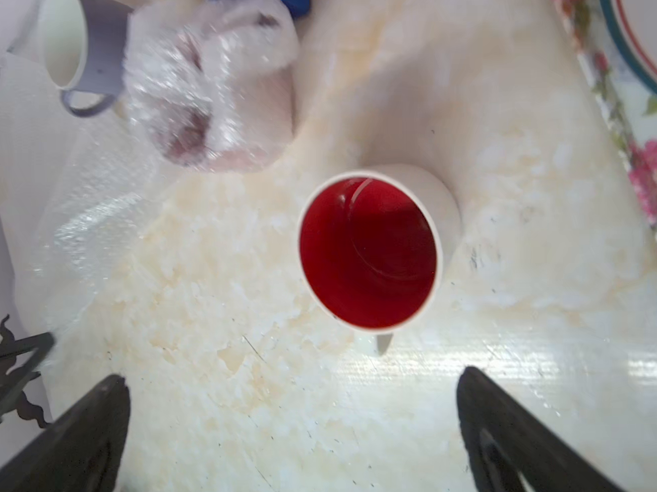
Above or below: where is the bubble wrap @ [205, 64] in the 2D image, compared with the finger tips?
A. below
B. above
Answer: B.
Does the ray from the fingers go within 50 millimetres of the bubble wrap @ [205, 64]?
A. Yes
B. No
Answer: B.
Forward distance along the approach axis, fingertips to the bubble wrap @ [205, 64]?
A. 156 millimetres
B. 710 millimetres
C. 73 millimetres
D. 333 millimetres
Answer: A.
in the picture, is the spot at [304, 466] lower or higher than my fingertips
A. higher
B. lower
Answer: B.
